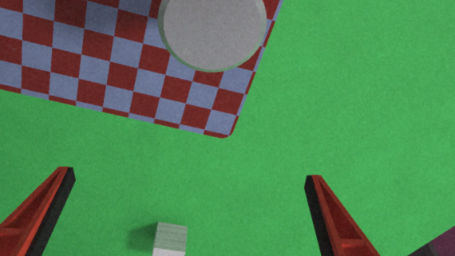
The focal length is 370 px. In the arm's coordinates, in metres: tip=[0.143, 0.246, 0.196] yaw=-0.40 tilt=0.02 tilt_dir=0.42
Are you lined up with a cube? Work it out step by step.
Cube: at (168, 246)
Where the gripper would land: (199, 50)
Gap right in the image ≈ -0.037 m
Gap up in the image ≈ -0.308 m
Image right, in the arm's axes = (cos(yaw), sin(yaw)) = (cos(-0.40), sin(-0.40)) = (0.921, -0.389)
Image up, in the arm's axes = (-sin(yaw), cos(yaw)) = (0.389, 0.921)
Move = gap right × image right + gap up × image up = -0.037 × (0.921, -0.389) + (-0.308) × (0.389, 0.921) = (-0.154, -0.269) m
Target = tip + move = (0.143, 0.246) + (-0.154, -0.269) = (-0.011, -0.023) m
Length of the move = √((-0.154)² + (-0.269)²) = 0.310 m
Lined up (within 0.02 m)? 0.310 ≥ 0.02, so no
